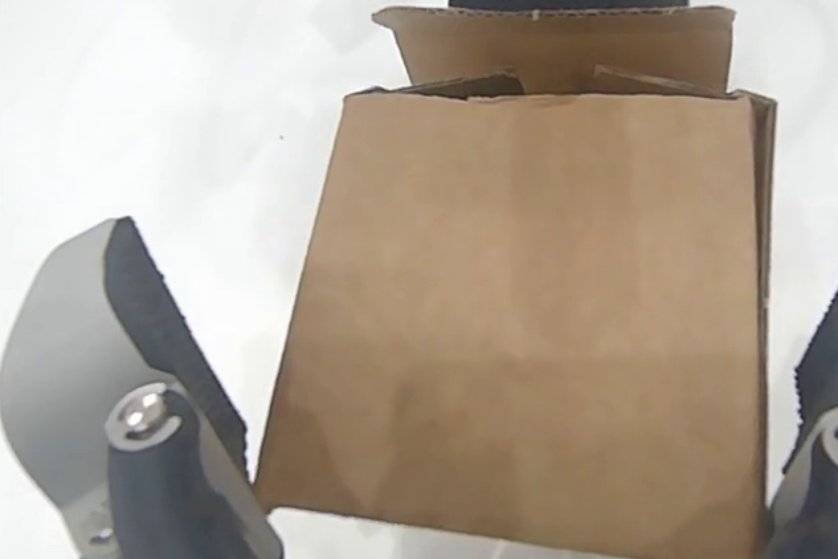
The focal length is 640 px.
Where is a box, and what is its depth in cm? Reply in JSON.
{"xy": [527, 330], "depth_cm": 10.3}
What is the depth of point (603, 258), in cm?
10.5
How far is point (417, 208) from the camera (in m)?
0.115
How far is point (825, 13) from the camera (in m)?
0.218
